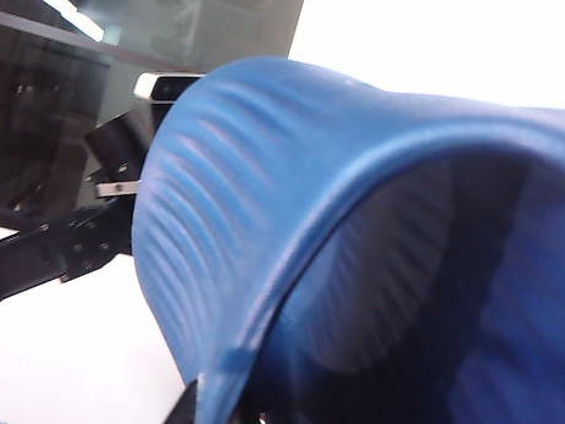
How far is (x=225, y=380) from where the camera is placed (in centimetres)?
8.8

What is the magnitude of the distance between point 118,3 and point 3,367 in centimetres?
232.5

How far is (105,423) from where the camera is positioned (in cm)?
112.0

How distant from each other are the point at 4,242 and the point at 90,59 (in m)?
2.72

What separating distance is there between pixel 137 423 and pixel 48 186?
7.573 ft

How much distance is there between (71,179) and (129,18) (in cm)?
95.7

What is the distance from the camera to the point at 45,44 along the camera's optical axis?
2931mm

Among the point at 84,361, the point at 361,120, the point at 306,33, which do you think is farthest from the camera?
the point at 84,361

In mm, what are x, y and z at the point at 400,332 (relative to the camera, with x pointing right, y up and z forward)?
(37, -38, 178)

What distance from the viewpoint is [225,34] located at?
115.51 inches

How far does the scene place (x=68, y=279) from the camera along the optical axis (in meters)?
0.53

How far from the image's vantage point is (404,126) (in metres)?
0.09

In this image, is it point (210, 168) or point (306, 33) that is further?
point (306, 33)

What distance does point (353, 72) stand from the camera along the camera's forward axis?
508 mm

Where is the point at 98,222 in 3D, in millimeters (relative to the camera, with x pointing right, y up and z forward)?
(-174, -10, 524)

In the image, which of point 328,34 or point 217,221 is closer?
point 217,221

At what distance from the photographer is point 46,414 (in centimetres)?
109.1

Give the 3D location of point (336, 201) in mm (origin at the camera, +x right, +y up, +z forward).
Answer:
(9, 2, 91)

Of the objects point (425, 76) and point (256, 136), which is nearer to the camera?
point (256, 136)

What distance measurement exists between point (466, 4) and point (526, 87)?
99mm

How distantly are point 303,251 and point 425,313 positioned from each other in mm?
96

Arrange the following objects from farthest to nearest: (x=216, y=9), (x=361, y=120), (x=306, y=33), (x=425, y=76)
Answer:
1. (x=216, y=9)
2. (x=306, y=33)
3. (x=425, y=76)
4. (x=361, y=120)

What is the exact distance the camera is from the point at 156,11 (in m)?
2.85
